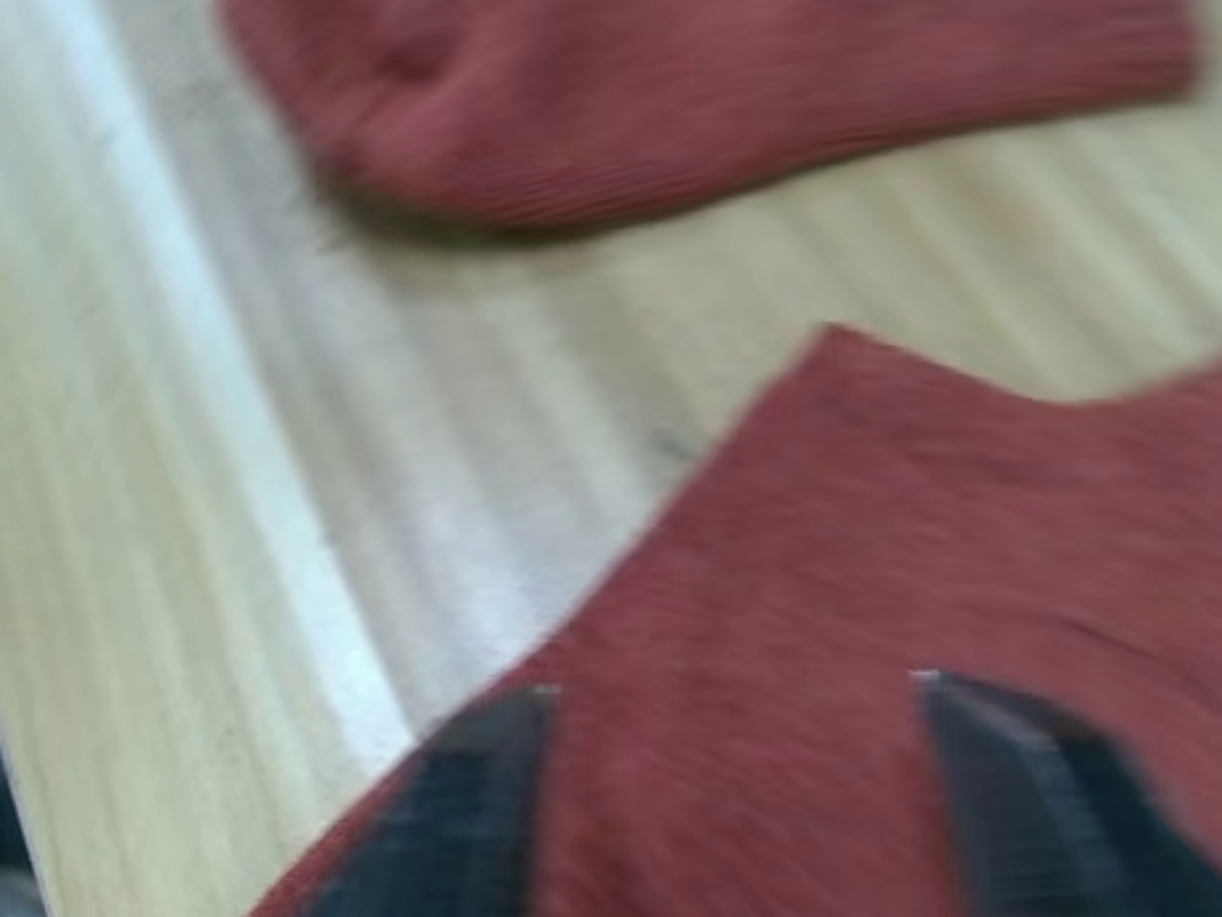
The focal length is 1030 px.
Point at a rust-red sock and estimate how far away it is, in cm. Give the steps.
Pixel: (509, 101)
Edges: (275, 100), (1152, 100)
Apparent size = 1152 - 275 = 877 px
Physical size: about 14.9 cm
Depth = focal length * physical size / apparent size = 1030 * 14.9 / 877 = 17.5 cm
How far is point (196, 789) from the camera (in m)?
0.14
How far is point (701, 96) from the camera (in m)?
0.17
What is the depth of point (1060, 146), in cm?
17.0
